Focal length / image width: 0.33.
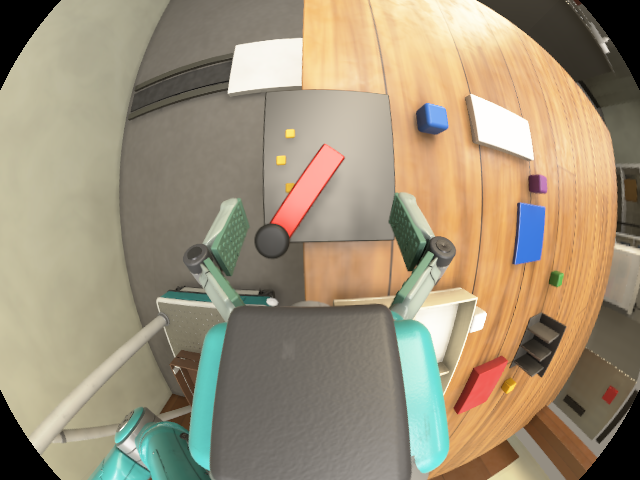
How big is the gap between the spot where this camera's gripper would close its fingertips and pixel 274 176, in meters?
0.10

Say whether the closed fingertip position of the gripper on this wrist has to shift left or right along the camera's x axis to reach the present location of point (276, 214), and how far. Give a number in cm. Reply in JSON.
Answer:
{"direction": "left", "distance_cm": 3.4}

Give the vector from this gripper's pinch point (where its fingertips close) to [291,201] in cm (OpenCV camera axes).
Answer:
(-2.2, -1.1, 3.5)

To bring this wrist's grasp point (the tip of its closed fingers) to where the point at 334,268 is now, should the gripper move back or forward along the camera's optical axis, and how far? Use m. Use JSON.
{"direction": "forward", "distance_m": 0.098}

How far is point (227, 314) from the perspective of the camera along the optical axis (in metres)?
0.08

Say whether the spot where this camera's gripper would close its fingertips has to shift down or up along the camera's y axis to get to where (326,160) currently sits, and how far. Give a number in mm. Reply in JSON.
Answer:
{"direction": "up", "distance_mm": 45}

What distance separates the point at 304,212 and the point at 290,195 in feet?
0.06

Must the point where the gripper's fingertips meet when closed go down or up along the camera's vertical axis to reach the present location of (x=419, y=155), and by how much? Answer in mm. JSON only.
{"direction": "up", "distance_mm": 78}

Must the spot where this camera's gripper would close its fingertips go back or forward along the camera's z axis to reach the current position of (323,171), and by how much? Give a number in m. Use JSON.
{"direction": "forward", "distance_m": 0.032}

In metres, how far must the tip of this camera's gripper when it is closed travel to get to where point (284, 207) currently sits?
0.04

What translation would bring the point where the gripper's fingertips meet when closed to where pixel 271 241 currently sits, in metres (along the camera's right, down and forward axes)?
(-0.035, 0.021, 0.023)

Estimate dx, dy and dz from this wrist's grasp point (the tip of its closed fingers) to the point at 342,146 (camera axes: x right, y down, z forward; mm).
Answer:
(25, -76, 69)

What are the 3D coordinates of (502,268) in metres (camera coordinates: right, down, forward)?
(0.287, 0.045, 0.246)

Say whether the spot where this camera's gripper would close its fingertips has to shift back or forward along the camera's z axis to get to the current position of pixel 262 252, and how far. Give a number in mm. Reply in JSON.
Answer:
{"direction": "forward", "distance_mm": 25}

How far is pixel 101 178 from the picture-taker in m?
0.71

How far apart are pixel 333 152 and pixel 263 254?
100mm

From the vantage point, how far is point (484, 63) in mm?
191

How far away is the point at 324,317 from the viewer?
35 millimetres

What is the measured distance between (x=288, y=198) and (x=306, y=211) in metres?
0.02

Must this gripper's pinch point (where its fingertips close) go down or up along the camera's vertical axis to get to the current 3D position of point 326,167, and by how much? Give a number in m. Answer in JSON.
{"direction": "up", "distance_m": 0.039}
